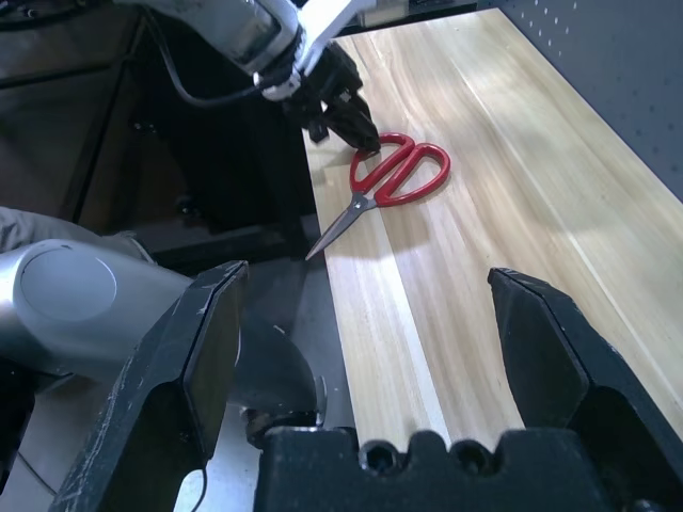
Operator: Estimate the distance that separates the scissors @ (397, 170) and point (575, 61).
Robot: Roughly 23.3 centimetres
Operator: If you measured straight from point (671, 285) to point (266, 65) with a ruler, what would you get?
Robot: Roughly 33.4 centimetres
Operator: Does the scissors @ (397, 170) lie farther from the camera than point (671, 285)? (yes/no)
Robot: Yes
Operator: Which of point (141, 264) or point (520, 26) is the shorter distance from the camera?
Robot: Point (141, 264)
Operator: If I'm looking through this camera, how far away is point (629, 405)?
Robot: Roughly 7.2 centimetres
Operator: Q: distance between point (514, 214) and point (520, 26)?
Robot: Roughly 32.0 centimetres
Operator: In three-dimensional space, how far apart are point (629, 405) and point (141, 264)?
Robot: Roughly 33.7 centimetres
